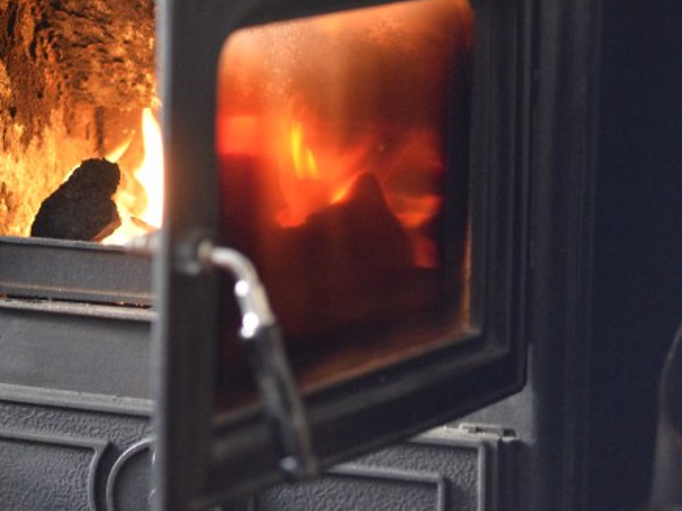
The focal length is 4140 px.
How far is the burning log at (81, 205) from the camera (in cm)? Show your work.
Opposite edges: (33, 219), (120, 219)
Real span ~ 6.4 cm
Span in the image = 120 - 33 = 87 px
Depth = focal length * real span / span in the image = 4140 * 6.4 / 87 = 304.6 cm
